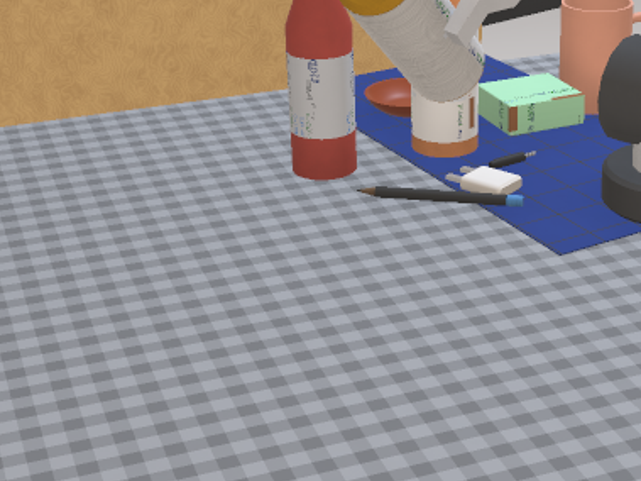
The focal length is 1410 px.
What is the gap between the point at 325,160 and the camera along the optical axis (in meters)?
1.288

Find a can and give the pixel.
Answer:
(408,17)

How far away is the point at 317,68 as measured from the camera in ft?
4.105

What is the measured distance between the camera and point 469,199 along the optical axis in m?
1.225

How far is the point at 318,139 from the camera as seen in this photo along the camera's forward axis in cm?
128.0

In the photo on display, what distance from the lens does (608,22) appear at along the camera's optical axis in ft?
4.533

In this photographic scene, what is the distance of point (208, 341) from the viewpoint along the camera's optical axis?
1.032 meters

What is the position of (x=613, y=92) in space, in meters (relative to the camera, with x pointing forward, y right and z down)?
(1.168, 0.245, -0.124)

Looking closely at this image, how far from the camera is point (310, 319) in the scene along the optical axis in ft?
3.460

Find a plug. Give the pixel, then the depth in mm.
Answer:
(486, 180), 1242 mm

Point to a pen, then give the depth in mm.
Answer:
(445, 195), 1231 mm

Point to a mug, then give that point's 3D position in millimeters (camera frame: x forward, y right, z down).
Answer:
(592,39), at (1390, 271, -200)

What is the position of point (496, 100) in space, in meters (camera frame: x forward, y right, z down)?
(1.389, 0.174, -0.138)

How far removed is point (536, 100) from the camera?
1.374 metres
